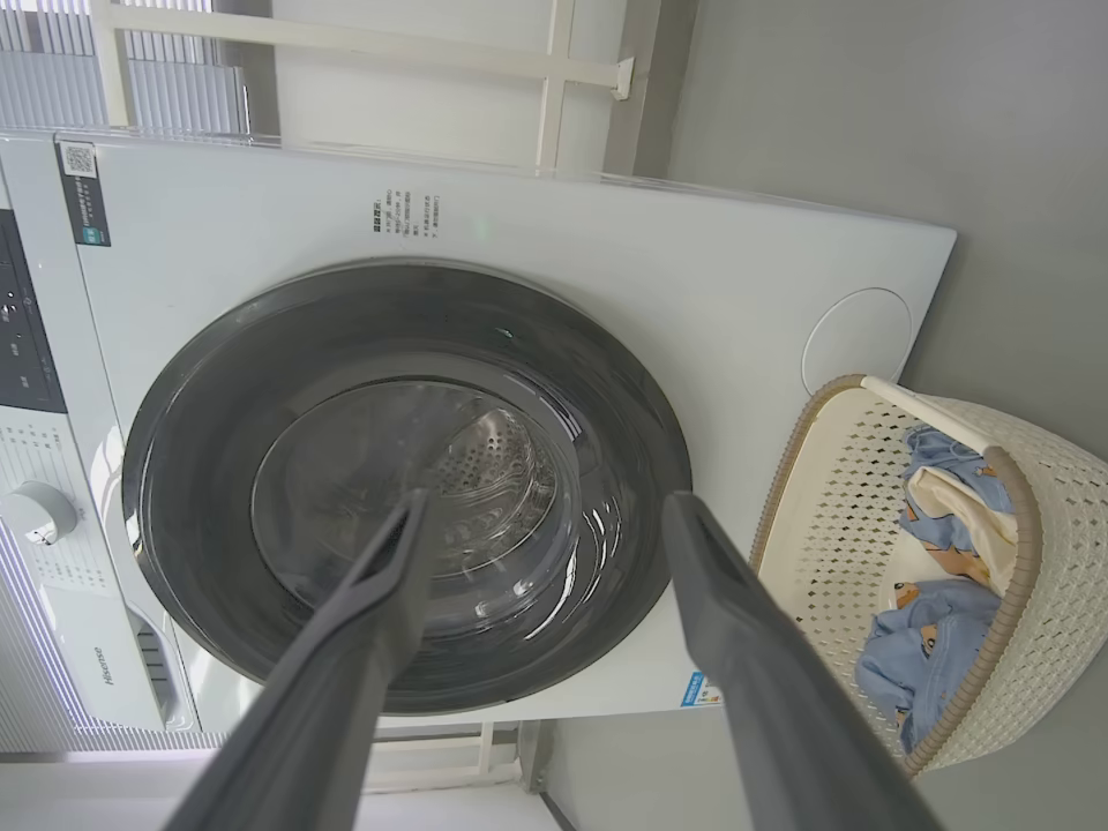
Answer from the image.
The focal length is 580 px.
The real width of the knob at (40, 517) is roughly 2.0 inches.
Between the knob at (40, 517) and the basket at (1086, 523), the object deeper in the scene is the knob.
